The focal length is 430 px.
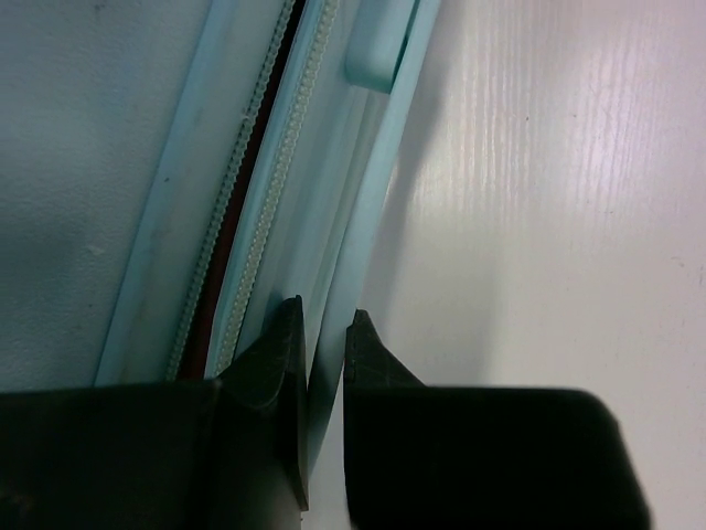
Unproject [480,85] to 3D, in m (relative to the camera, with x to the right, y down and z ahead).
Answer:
(0.055, -0.080, 0.191)

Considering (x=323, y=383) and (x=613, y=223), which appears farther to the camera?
(x=613, y=223)

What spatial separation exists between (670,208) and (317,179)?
0.522 feet

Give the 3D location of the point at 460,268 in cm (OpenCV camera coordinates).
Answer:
(4.8, 0.2, 20.0)

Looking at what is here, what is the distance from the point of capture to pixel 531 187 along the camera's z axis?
0.193m

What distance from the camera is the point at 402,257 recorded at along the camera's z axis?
0.203 meters

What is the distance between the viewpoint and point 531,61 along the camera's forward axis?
0.615 ft

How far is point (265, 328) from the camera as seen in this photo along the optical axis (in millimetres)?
125

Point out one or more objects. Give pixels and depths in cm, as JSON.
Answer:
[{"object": "zipper", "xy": [237, 254], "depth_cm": 11.3}]

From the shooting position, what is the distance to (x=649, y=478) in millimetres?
201

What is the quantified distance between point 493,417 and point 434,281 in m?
0.171

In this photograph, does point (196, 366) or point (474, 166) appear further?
point (474, 166)

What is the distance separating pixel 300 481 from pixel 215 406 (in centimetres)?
4.2

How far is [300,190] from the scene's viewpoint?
126 mm

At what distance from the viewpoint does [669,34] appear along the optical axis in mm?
180

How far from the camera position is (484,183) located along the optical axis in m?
0.195

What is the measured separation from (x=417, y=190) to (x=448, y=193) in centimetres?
1.4
